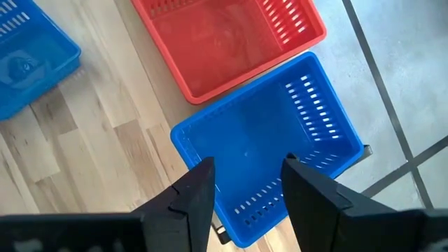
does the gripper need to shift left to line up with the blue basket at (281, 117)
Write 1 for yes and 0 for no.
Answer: 0
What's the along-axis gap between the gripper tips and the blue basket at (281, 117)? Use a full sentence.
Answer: To be level with the blue basket at (281, 117), the gripper must still advance 6.3 inches.
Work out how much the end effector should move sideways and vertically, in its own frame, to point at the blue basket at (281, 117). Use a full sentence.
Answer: In the gripper's frame, pointing the fingers straight at the blue basket at (281, 117) calls for a shift of 2.1 inches right and 1.1 inches down.
